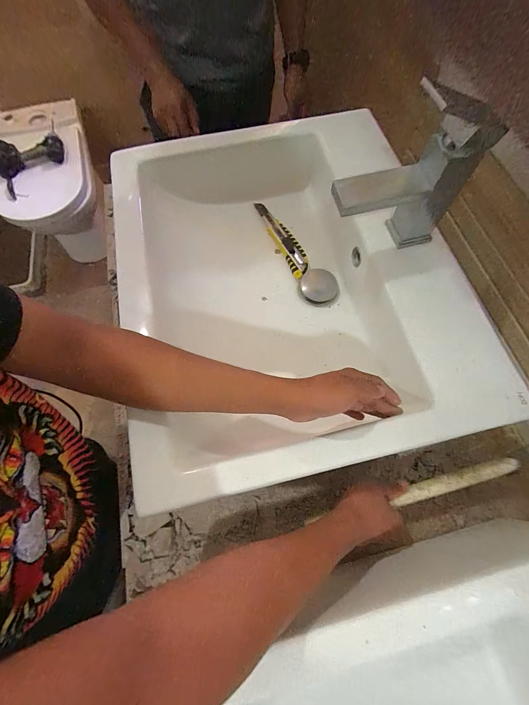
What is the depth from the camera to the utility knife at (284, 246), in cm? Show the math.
Edge pixels: (256, 203), (301, 278)
Actual size across the view ≈ 16.0 cm
Size in pixels = √((301 - 256)² + (278 - 203)²) = 87 px
Focal length ≈ 300 px
Distance = focal length × actual size / size in pixels = 300 × 16.0 / 87 = 55.2 cm
